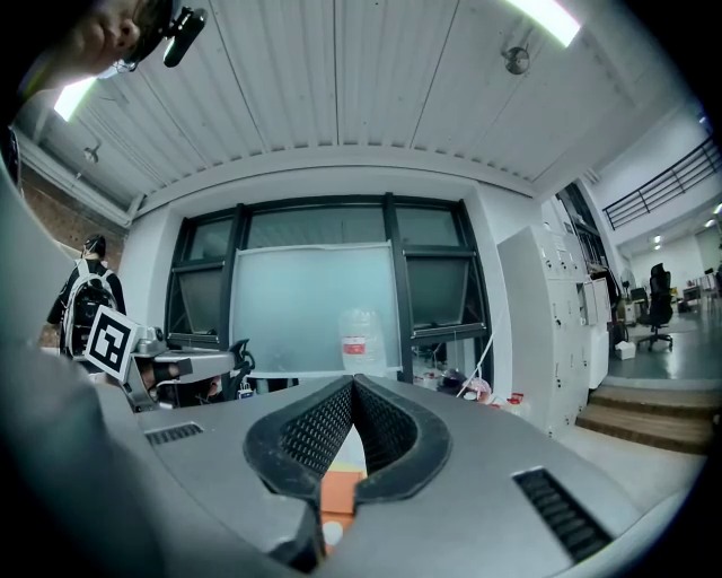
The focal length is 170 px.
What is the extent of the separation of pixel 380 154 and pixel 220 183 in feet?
5.460

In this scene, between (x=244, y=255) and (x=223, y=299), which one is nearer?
(x=223, y=299)

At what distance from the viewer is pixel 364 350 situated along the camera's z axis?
35.17 inches

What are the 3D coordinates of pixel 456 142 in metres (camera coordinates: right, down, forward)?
(0.985, -1.502, 1.261)

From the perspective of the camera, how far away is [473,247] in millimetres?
1635

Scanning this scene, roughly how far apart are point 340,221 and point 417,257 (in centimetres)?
90.6

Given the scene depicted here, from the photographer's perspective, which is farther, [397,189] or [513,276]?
[397,189]

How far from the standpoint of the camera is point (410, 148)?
4.578 feet

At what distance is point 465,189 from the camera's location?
1.559 meters

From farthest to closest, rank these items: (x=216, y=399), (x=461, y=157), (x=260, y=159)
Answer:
(x=461, y=157)
(x=260, y=159)
(x=216, y=399)

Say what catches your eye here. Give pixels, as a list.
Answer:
- orange box [337,492]

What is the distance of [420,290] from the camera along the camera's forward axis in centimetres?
168.2

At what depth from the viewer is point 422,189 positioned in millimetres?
1614

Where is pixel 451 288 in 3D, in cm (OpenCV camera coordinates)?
(101.3, -3.3, 172.6)

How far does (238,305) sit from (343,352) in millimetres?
1189

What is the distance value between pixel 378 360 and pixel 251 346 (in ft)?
3.996

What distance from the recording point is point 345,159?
137.4 centimetres

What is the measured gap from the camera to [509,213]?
1.475m
